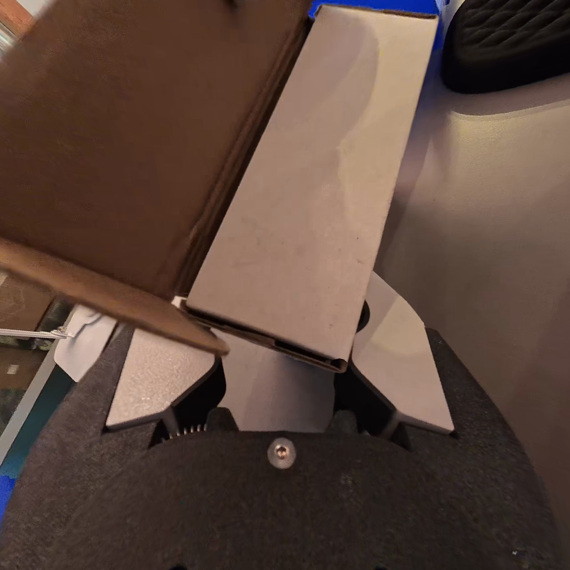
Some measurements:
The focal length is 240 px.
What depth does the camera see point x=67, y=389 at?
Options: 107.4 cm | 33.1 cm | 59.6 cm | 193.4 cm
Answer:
33.1 cm
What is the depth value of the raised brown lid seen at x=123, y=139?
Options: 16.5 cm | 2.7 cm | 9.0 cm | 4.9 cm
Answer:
4.9 cm
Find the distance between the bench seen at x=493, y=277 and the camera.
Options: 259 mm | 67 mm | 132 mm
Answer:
132 mm
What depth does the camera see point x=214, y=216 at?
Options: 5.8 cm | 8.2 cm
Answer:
8.2 cm
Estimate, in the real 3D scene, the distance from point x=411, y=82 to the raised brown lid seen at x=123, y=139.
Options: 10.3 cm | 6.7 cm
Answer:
10.3 cm
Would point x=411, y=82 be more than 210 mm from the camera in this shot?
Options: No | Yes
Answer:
No
